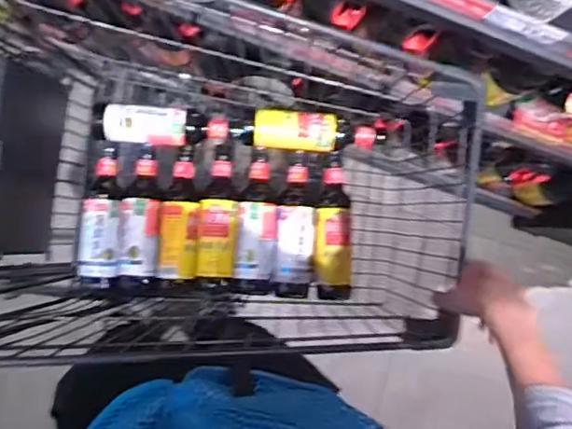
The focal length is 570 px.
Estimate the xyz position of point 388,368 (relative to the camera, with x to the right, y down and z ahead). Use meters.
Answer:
(0.257, 0.386, 1.419)

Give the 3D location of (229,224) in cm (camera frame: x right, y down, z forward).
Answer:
(-9.5, 1.6, 94.8)

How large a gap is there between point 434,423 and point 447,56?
923mm

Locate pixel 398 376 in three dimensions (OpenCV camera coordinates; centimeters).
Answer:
(28.1, 40.3, 141.3)

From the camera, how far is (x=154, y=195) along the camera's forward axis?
94.4 cm

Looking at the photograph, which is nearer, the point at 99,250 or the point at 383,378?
the point at 99,250

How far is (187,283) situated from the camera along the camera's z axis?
93.9 cm

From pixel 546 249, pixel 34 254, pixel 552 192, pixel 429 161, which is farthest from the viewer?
pixel 546 249

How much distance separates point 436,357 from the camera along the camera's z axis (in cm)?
139.2

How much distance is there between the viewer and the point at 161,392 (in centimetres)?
54.9

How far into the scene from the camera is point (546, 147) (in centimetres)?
101.7

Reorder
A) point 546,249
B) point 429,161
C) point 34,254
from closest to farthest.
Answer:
point 34,254
point 429,161
point 546,249

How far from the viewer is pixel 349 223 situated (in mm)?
950

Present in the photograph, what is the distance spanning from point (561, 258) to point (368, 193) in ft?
2.855

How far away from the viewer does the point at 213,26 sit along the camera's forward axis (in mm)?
949

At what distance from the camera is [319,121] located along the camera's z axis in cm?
94.3

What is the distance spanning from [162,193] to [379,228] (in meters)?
0.376

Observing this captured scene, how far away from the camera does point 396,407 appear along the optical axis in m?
1.406

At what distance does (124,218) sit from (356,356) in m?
0.749

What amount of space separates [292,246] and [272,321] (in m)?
0.173

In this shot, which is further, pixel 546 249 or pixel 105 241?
pixel 546 249

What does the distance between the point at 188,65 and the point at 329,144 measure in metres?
0.285

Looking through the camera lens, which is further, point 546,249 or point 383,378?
point 546,249
